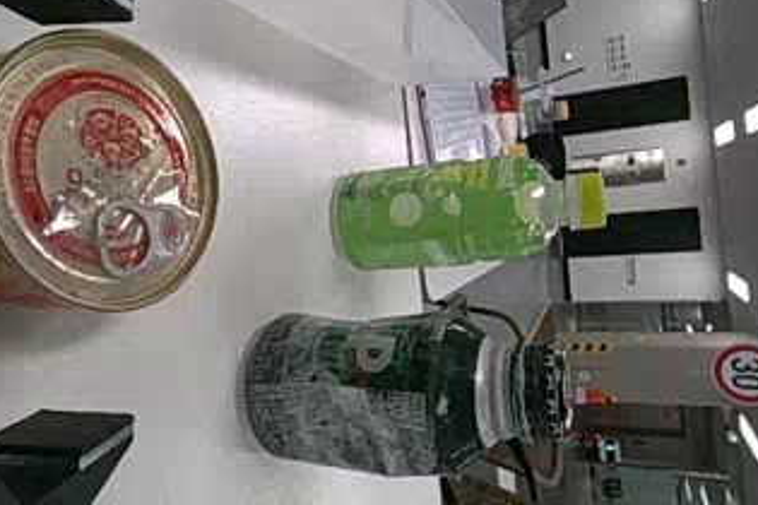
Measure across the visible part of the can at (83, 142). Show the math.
Real span ≈ 7.2 cm
Opposite edges: (82, 32), (86, 308)
Span in pixels = √((86 − 82)² + (308 − 32)²) = 276 px
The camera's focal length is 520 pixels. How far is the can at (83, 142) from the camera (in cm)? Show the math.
Depth = focal length × real span ÷ span in pixels = 520 × 7.2 ÷ 276 = 13.6 cm
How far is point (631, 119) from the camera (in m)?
7.250
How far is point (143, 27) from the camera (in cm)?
19.5
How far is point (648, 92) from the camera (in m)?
7.155
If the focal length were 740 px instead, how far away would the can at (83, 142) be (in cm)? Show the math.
Depth = focal length × real span ÷ span in pixels = 740 × 7.2 ÷ 276 = 19.3 cm
